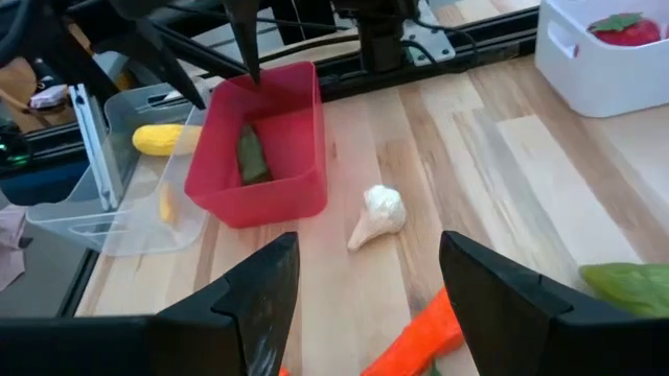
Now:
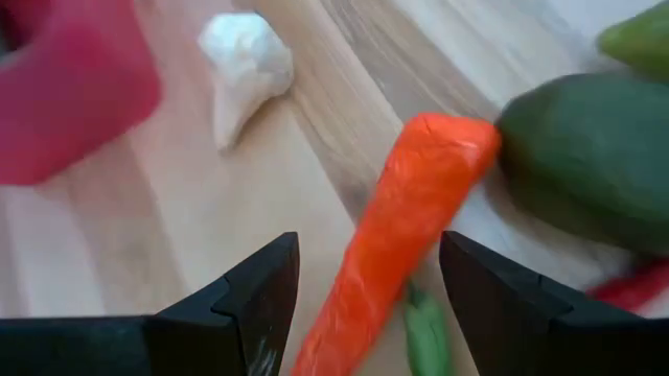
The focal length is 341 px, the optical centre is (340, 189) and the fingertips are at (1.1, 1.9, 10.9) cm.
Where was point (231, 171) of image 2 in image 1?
[351, 263]
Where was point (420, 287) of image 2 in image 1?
[440, 368]
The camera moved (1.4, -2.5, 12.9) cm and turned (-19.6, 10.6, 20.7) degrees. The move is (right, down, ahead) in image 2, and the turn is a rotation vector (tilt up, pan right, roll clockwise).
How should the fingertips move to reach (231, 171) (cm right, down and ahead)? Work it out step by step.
Match in image 1: (351, 263)
Lens distortion: small
Without the rotation = (351, 263) rotated by (19.6, -10.6, -20.7) degrees = (293, 150)
Disparity in x = 293 - 231 = 62 px
Pixels from centre = 293 - 340 = -47 px
Depth = (focal length * move right - pixels from centre * move ahead) / disparity = (341 * 1.4 - (-47) * 12.9) / 62 = (477.4 - (-606.3)) / 62 = 1083.7 / 62 = 17.5 cm
Right of the camera = (x - centre x) * depth / focal length = (231 - 340) * 17.5 / 341 = -5.6 cm
Down from the camera = (y - centre y) * depth / focal length = (171 - 189) * 17.5 / 341 = -0.9 cm
Offset = (right, down, depth) - fingertips = (-5.6, -0.9, 17.5) - (1.1, 1.9, 10.9) = (-6.7, -2.8, 6.6) cm
Would closing now pinch that exact spot? no
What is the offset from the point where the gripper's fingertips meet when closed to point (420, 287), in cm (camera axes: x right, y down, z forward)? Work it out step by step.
Match in image 1: (440, 368)
Lens distortion: small
Without the rotation = (440, 368) rotated by (19.6, -10.6, -20.7) degrees = (399, 206)
Disparity in y = 206 - 287 = -81 px
Pixels from centre = 206 - 189 = 17 px
Depth = (focal length * move down - pixels from centre * move ahead) / disparity = (341 * (-2.5) - 17 * 12.9) / (-81) = (-852.5 - 219.3) / (-81) = -1071.8 / (-81) = 13.2 cm
Right of the camera = (x - centre x) * depth / focal length = (420 - 340) * 13.2 / 341 = 3.1 cm
Down from the camera = (y - centre y) * depth / focal length = (287 - 189) * 13.2 / 341 = 3.8 cm
Offset = (right, down, depth) - fingertips = (3.1, 3.8, 13.2) - (1.1, 1.9, 10.9) = (2.0, 1.9, 2.3) cm
Would closing now pinch that exact spot? no
